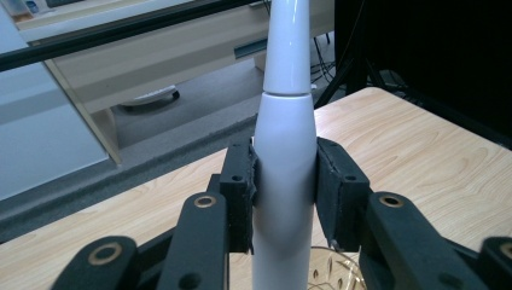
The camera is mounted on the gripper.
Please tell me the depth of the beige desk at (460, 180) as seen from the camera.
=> 35.6 cm.
